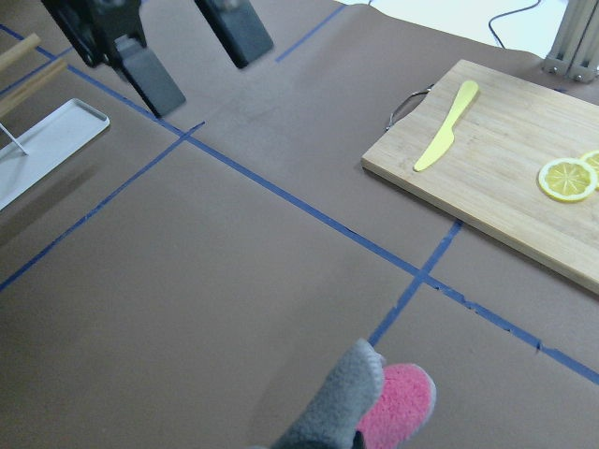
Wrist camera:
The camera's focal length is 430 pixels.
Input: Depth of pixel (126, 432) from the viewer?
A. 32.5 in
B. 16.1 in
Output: B
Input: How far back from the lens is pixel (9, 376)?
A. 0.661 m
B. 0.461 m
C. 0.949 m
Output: B
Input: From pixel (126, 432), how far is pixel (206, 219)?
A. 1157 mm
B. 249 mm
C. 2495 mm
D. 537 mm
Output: B
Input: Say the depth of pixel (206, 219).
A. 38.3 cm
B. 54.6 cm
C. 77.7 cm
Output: B
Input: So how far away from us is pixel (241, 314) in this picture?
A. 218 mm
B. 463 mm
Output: B
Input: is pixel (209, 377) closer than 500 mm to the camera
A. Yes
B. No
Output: A
